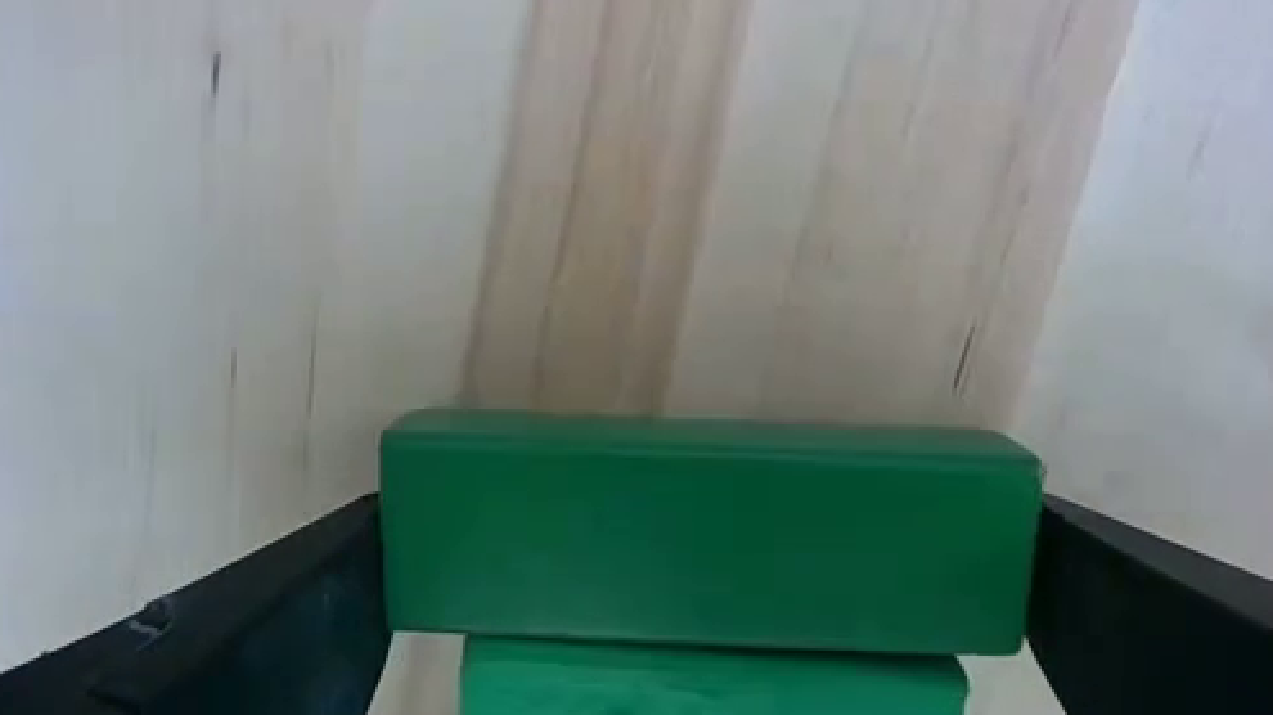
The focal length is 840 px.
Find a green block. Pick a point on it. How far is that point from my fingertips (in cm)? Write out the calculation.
Where the fingertips would meet: pixel (727, 536), depth ≈ 10.9 cm
Green block: pixel (579, 528), depth ≈ 8.3 cm
Ahead = object depth - fingertip depth = 8.3 - 10.9 = -2.6 cm
Right of the fingertips ≈ -1.7 cm
Down from the fingertips ≈ -0.5 cm
Total distance = sqrt(ahead^2 + right^2 + down^2) = sqrt((-2.6)^2 + (-1.7)^2 + (-0.5)^2) = 3.1 cm
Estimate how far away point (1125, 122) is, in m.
0.084
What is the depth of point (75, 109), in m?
0.085
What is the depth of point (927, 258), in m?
0.087
